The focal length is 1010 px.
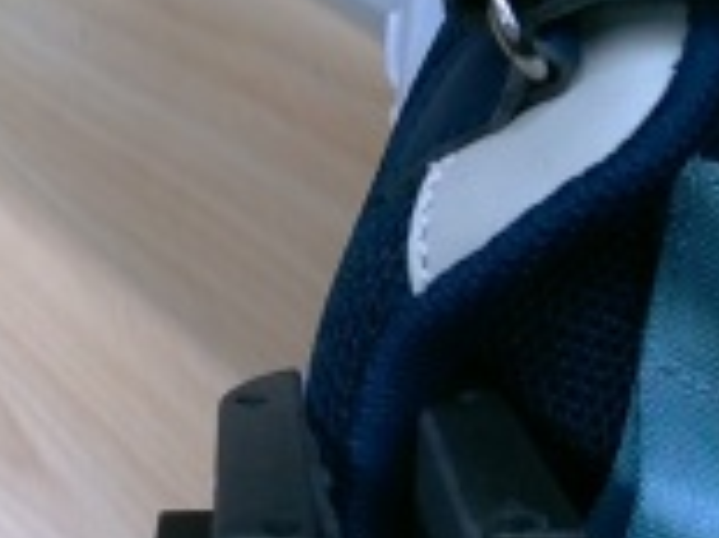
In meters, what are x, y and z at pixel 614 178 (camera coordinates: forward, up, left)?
(0.081, 0.007, -0.020)

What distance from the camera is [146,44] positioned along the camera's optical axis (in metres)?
0.25

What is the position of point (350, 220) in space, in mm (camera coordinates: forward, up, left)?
(234, 11, 3)

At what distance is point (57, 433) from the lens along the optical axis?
0.22 m

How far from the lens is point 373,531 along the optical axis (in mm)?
87

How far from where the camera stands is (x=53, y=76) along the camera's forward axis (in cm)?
24.5

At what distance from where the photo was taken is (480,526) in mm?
71

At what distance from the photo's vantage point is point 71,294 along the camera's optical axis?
0.746 ft

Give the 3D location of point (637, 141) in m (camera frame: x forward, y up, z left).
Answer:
(0.081, 0.010, -0.021)

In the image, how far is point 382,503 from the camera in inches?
3.45

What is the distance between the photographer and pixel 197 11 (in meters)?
0.25

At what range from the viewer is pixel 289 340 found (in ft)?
0.74
